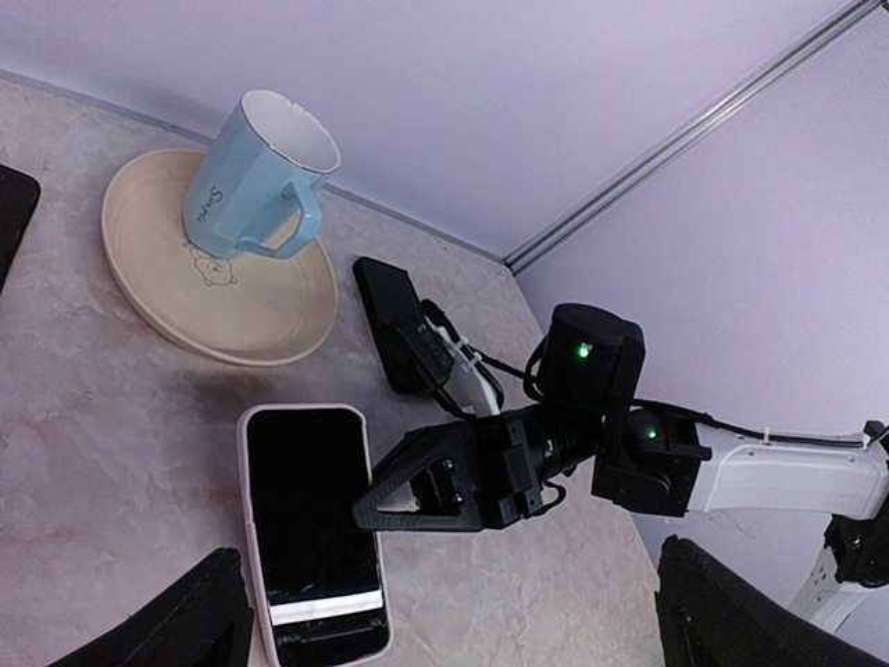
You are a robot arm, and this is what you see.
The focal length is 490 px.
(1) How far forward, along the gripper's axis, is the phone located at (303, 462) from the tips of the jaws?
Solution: 13.2 cm
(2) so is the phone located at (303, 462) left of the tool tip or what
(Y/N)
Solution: Y
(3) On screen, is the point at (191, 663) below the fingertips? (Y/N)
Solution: Y
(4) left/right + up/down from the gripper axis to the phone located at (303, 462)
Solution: left 7.7 cm; down 8.4 cm
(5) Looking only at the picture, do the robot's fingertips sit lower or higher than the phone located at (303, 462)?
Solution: lower
